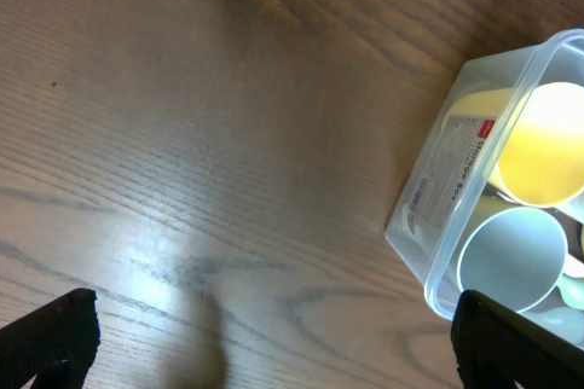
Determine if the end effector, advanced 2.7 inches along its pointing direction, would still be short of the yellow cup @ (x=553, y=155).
yes
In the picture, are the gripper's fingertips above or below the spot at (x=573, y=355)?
above
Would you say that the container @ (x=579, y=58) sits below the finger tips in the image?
no
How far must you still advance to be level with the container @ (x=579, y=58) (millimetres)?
165 millimetres
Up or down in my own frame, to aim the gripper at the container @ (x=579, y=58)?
up
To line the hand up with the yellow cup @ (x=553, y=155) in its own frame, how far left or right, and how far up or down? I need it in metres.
0.186 metres to the right; 0.030 metres down
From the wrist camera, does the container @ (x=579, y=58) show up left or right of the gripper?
right
